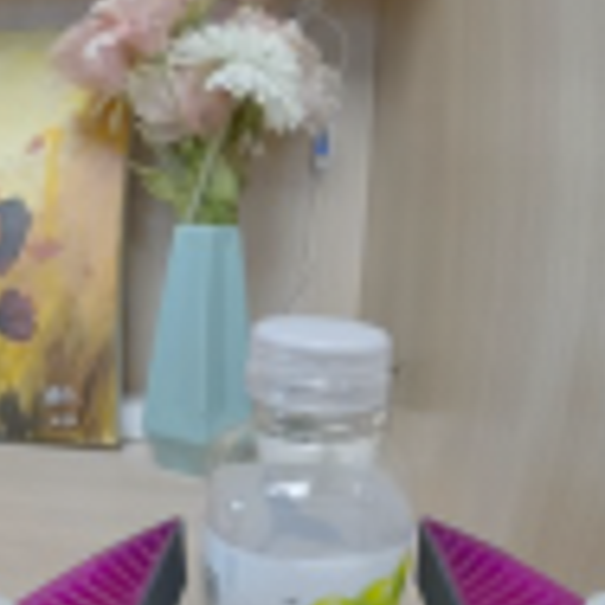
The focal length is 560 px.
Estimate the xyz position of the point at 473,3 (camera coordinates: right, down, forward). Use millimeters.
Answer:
(120, -209, 341)

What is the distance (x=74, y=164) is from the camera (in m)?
0.473

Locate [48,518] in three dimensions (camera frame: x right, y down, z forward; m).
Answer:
(-0.179, 0.152, 0.349)

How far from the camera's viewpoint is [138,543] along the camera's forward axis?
0.442 ft

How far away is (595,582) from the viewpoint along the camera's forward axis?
0.202 metres

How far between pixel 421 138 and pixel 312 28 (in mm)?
211

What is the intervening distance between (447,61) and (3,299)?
1.389 feet

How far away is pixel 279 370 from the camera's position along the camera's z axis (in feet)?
0.467

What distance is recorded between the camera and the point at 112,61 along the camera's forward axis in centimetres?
39.1

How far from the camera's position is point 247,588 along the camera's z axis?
0.452 ft

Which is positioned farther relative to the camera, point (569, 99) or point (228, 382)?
point (228, 382)

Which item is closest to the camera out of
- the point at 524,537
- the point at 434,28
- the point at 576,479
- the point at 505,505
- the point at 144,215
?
the point at 576,479

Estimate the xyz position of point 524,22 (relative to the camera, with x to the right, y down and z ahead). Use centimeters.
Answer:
(13.0, -16.3, 28.0)

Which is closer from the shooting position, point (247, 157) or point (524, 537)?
point (524, 537)

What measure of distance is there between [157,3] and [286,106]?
0.400 feet

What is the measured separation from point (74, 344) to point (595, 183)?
16.54 inches

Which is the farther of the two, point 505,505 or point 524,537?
point 505,505

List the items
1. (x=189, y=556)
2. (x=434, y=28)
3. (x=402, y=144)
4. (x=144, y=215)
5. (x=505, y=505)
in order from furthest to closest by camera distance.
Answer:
(x=144, y=215)
(x=402, y=144)
(x=434, y=28)
(x=189, y=556)
(x=505, y=505)

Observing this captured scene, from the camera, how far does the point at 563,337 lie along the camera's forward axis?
0.252 meters

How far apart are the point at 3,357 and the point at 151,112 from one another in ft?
0.823

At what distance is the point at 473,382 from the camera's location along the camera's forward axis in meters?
0.345

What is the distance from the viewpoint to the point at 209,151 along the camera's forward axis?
0.420 m

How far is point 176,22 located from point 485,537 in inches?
16.10
